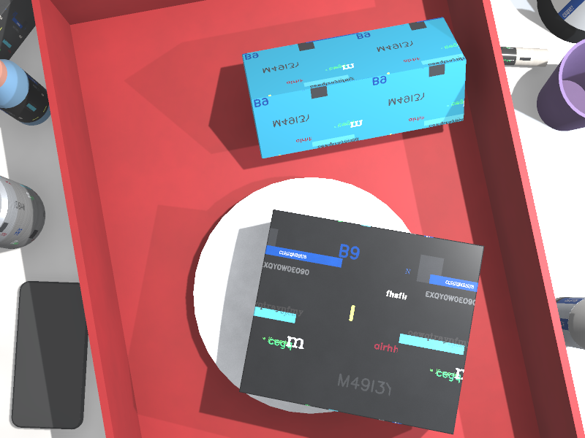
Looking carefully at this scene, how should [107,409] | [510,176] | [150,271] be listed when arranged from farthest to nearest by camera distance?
[150,271] > [510,176] > [107,409]

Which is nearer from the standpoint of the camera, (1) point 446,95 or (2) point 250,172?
(1) point 446,95

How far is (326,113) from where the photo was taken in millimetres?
770

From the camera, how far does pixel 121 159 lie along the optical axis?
0.842m

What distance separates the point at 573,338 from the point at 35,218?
51.6cm

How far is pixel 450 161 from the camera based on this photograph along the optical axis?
33.30 inches

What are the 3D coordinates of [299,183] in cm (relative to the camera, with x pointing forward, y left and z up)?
(82.2, -0.7, 3.5)

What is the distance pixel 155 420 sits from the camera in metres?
0.820

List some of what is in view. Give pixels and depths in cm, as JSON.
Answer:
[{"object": "battery", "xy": [525, 56], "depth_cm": 84.1}]

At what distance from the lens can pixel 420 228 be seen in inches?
33.06

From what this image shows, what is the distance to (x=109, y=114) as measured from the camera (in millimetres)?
846

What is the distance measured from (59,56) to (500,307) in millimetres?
492

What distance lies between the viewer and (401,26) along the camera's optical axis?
799mm

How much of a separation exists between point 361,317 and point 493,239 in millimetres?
194

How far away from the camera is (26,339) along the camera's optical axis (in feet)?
2.692

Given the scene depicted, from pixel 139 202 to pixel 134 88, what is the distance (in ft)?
0.385

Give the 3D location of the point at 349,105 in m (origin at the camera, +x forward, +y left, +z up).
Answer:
(0.767, -0.053, 0.105)

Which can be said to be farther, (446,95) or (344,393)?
(446,95)
